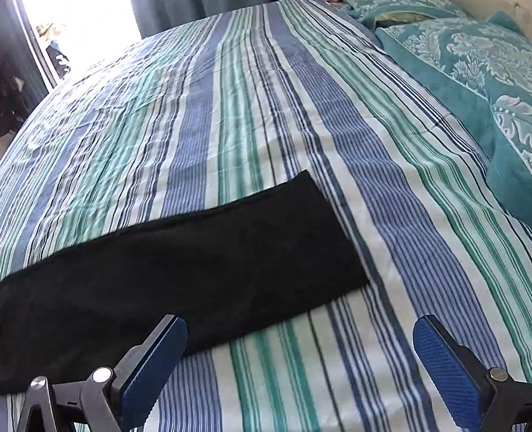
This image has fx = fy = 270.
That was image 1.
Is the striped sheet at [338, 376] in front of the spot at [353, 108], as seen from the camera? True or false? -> true
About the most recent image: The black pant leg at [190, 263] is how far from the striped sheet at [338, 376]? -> 5.9 in
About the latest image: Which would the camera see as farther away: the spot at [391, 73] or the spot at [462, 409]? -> the spot at [391, 73]
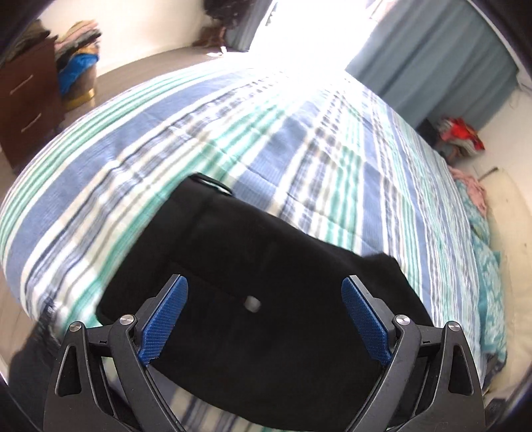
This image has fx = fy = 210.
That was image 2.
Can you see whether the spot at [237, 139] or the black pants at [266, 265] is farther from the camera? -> the spot at [237, 139]
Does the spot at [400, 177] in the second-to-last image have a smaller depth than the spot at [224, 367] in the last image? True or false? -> false
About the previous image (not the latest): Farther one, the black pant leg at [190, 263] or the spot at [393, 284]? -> the black pant leg at [190, 263]
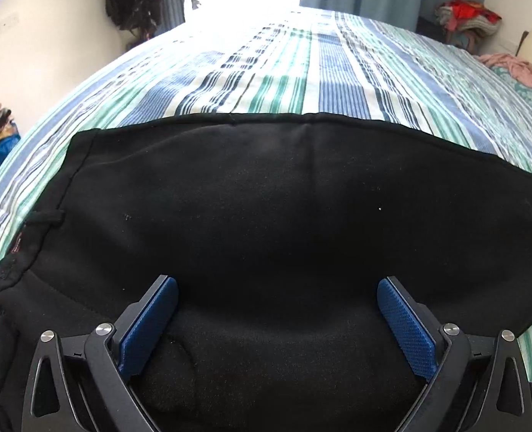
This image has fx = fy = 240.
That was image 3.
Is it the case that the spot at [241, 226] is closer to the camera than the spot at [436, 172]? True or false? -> true
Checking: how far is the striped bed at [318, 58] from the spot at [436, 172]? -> 10.7 in
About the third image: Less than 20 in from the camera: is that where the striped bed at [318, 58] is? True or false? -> true
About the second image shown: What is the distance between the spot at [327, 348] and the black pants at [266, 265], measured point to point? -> 4.3 in
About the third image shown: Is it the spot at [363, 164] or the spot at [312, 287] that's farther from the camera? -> the spot at [363, 164]
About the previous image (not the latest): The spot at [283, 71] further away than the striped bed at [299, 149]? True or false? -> true
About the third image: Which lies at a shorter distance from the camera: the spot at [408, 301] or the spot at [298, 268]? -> the spot at [408, 301]
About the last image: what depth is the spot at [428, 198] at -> 5.2 in
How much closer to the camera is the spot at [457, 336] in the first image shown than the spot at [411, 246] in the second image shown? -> 8.6 in
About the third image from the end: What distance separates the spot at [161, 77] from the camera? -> 22.2 in
